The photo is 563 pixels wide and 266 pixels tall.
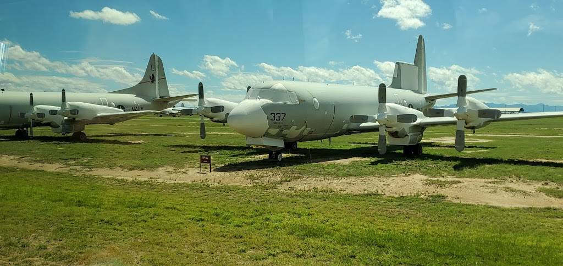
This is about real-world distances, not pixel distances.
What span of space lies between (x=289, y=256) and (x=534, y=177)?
12308mm

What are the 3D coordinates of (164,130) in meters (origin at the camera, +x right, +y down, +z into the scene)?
(-13.76, -0.29, 48.16)

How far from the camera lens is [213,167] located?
1838 cm

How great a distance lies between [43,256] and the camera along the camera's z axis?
664 cm

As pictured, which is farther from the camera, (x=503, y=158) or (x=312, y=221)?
(x=503, y=158)

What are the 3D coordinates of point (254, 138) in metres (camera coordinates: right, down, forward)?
(-1.23, 0.27, 19.00)

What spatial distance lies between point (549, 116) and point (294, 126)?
11.5 metres

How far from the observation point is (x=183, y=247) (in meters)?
7.18

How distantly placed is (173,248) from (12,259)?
7.99 feet

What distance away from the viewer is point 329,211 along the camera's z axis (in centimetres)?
1002

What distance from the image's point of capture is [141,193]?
12234 millimetres

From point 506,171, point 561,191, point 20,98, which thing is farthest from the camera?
point 20,98

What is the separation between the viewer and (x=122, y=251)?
6.94 m

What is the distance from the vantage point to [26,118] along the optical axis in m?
34.5

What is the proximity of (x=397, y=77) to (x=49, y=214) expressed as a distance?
26.6 meters

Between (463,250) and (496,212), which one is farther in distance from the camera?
(496,212)

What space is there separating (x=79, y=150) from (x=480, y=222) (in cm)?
2291

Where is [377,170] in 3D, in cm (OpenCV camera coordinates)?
(404, 156, 1728)

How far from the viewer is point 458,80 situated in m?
19.1

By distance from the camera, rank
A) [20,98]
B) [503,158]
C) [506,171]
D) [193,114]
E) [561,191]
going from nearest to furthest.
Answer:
[561,191], [506,171], [503,158], [193,114], [20,98]

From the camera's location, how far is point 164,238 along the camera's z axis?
7695 mm

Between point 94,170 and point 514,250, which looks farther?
point 94,170

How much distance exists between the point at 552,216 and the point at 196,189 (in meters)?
9.65
